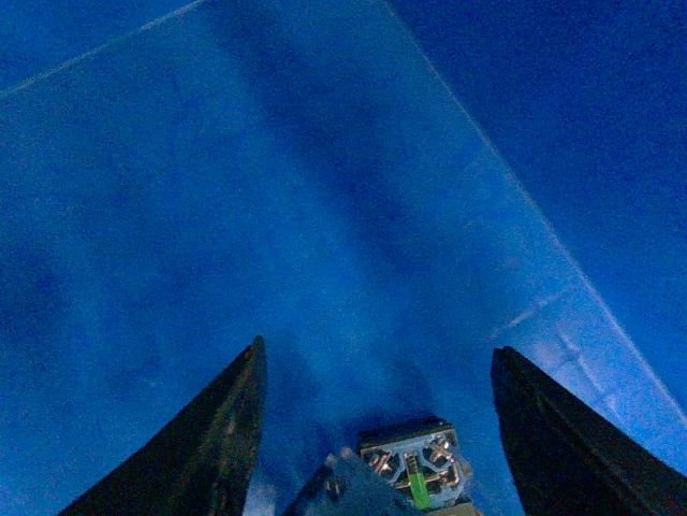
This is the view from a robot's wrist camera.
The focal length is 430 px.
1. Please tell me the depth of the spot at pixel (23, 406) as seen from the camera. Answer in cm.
16.5 cm.
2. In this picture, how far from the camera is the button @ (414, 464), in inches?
5.7 in.
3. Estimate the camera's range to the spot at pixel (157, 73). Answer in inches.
7.8 in.
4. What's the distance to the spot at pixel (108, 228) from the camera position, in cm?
18.4 cm.
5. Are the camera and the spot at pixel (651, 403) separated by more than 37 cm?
No.
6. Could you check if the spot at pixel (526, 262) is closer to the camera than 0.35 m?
Yes.
